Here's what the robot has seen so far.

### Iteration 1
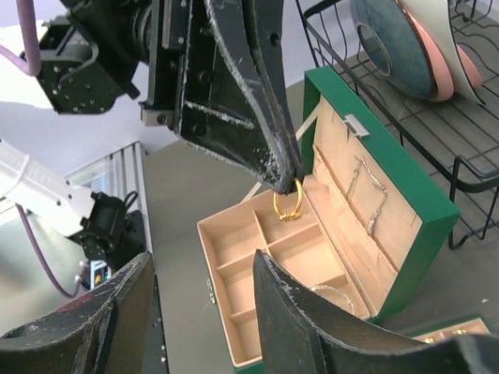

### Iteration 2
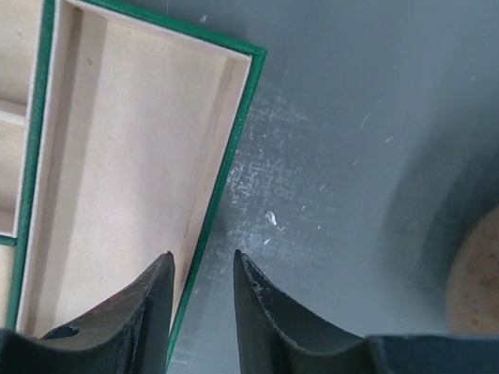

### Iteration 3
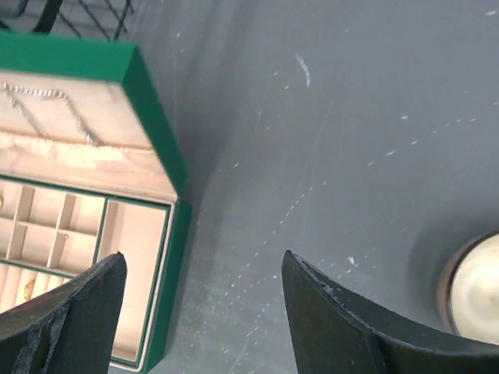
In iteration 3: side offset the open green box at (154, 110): Left 0.037 m.
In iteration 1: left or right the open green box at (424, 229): Right.
